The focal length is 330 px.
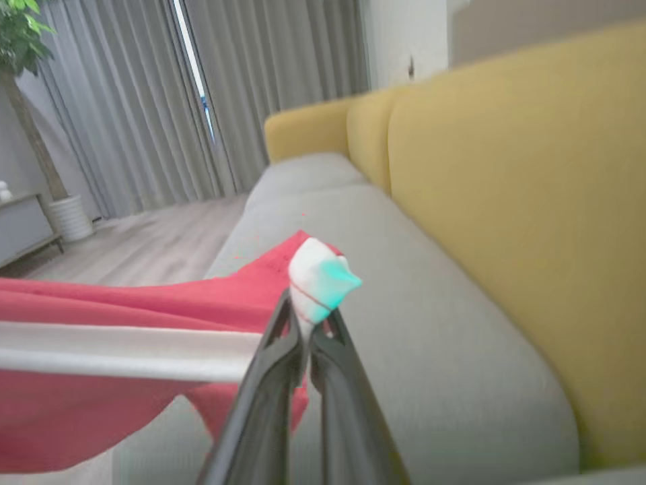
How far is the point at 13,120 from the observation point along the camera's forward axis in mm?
2547

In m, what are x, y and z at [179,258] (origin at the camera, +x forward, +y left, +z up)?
(1.901, 0.843, -0.093)

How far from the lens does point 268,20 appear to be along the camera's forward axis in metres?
2.92

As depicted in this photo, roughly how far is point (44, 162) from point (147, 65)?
48.03 inches

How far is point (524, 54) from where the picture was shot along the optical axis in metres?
0.56

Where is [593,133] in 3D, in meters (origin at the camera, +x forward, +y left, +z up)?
(0.347, -0.269, 0.108)

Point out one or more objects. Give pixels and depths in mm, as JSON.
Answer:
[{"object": "yellow backrest", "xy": [545, 202], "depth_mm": 420}, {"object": "grey sofa seat", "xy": [444, 349], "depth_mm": 411}]

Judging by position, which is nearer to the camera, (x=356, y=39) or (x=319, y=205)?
(x=319, y=205)

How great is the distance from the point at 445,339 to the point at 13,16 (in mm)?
3442

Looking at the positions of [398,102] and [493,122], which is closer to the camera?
[493,122]

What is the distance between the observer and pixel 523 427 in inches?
13.55

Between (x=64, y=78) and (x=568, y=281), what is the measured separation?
13.126ft

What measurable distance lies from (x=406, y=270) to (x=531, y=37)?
755 millimetres

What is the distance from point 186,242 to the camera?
215.6cm

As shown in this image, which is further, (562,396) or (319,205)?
(319,205)

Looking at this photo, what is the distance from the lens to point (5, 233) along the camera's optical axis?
1955 mm

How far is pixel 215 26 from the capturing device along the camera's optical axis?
2921 millimetres

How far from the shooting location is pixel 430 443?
0.33 meters
